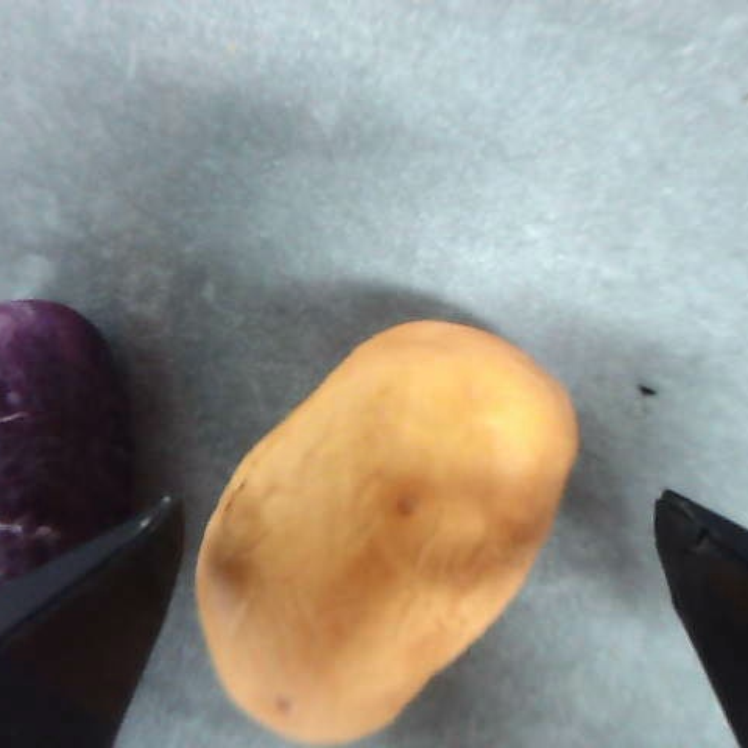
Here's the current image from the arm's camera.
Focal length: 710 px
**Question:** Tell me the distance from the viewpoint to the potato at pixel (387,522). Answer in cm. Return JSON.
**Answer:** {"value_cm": 12.4}

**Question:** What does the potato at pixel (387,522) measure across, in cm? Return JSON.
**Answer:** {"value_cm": 5.6}

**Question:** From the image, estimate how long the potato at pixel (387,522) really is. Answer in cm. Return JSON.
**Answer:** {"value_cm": 8.9}

